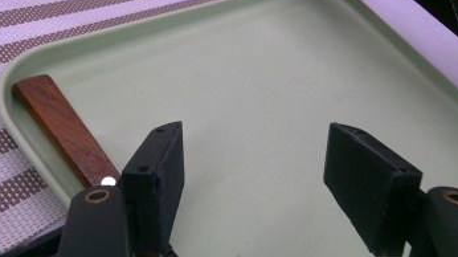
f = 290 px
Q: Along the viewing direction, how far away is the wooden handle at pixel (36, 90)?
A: About 12.6 cm.
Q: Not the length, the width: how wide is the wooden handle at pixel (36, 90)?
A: About 1.4 cm.
